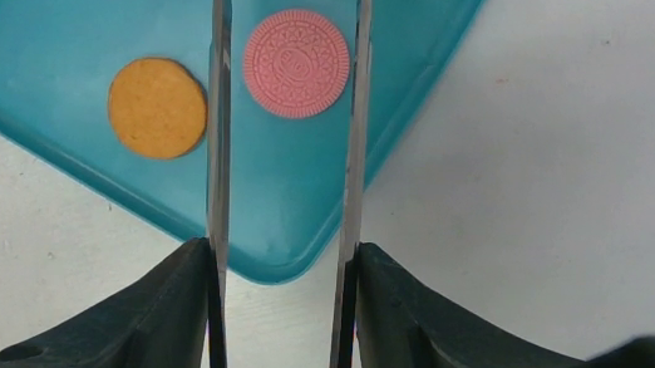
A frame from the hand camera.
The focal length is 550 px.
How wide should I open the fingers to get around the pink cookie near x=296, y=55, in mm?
44 millimeters
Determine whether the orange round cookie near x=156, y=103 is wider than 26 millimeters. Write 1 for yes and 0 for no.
1
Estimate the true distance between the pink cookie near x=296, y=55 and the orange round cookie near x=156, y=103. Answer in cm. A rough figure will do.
6 centimeters
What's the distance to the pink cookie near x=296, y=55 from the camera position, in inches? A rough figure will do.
9 inches
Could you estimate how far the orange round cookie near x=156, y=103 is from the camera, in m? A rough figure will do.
0.23 meters
